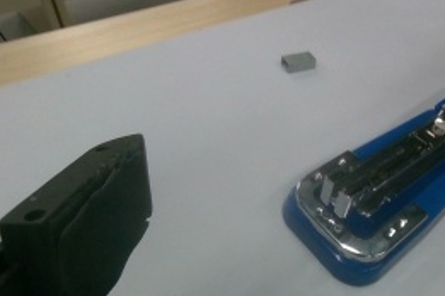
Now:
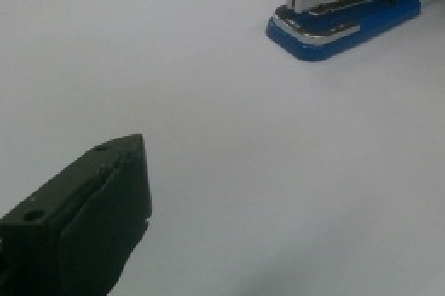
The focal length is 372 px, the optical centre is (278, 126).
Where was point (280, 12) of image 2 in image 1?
[309, 200]
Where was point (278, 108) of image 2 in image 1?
out of view
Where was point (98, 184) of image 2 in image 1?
on the gripper
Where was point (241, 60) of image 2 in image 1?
[248, 286]
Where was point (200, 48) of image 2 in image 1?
[183, 256]
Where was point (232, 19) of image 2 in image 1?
[231, 182]
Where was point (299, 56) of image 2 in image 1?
[338, 276]
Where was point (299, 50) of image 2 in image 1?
[339, 267]
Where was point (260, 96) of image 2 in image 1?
out of view
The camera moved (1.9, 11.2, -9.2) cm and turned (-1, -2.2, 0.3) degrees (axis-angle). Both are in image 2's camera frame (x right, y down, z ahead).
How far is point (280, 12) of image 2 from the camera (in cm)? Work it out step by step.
Same point in image 1: (309, 200)
Lens distortion: small
Without the rotation = (309, 200) rotated by (1, 2.2, -0.3) degrees = (324, 193)
Parallax in y = 193 - 12 = 181 px
Pixels from centre = 193 - 126 = 67 px
Depth = (focal length × move down - pixels from centre × move ahead) / parallax = (372 × 11.2 - 67 × (-9.2)) / 181 = (4166.4 - (-616.4)) / 181 = 4782.8 / 181 = 26.4 cm
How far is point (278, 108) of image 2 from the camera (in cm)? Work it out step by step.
Same point in image 1: out of view, so can't triangulate
Estimated depth ≈ 22.1 cm
